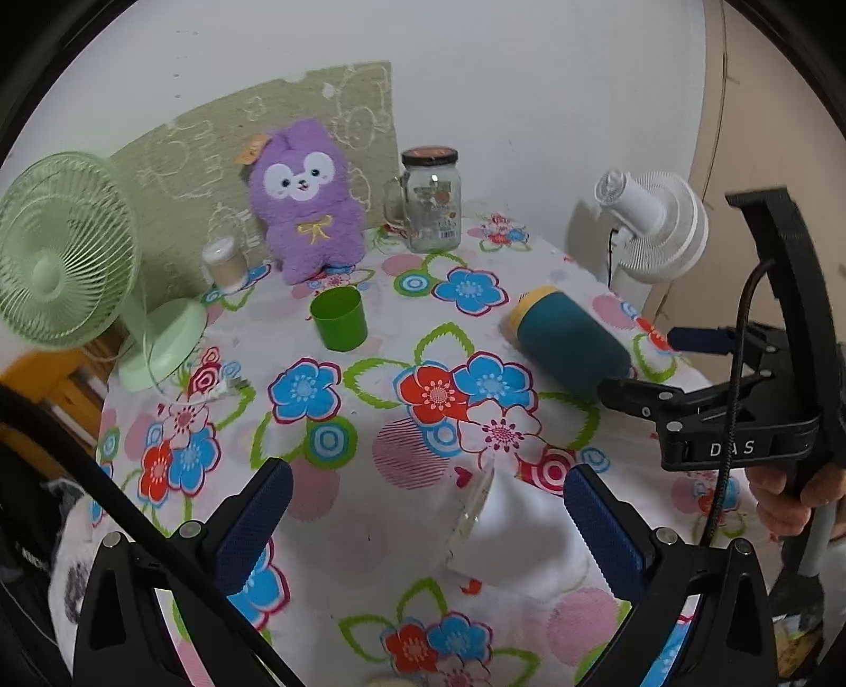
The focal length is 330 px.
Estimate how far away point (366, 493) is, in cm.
22.8
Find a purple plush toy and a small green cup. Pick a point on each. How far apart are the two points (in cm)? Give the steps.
Purple plush toy: pixel (306, 206), depth ≈ 34.8 cm
Small green cup: pixel (342, 327), depth ≈ 30.0 cm
Difference in the image plane ≈ 17.6 cm
Depth difference = 34.8 - 30.0 = 4.8 cm
Total distance = sqrt(difference in the image plane^2 + depth difference^2) = sqrt(17.6^2 + 4.8^2) = 18.2 cm
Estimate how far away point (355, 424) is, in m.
0.268
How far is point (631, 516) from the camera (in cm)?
7.2
